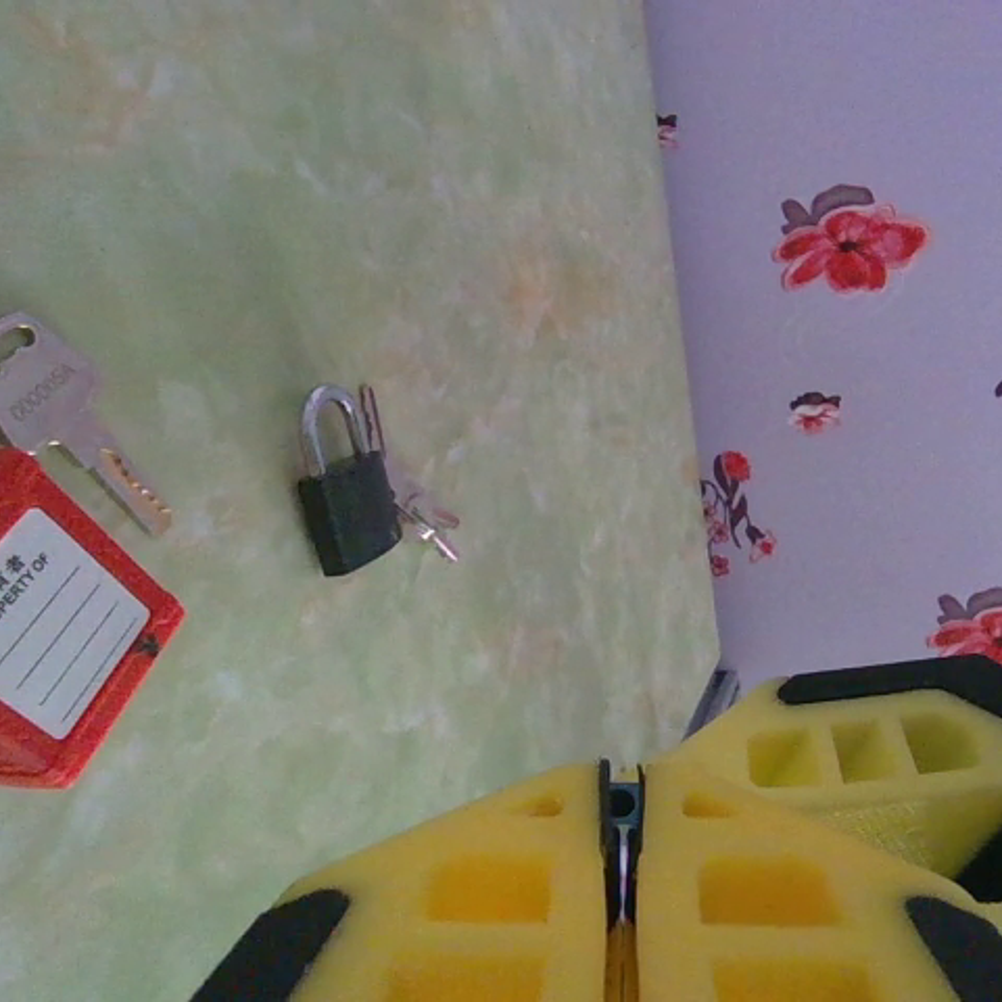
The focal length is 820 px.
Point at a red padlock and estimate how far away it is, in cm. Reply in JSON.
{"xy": [59, 625], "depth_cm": 13.8}
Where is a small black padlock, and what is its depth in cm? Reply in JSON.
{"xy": [347, 495], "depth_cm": 22.8}
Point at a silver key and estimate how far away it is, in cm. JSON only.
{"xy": [40, 391], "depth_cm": 15.6}
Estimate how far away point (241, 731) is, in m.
0.20
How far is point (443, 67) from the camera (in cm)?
31.9
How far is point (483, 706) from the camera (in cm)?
31.4
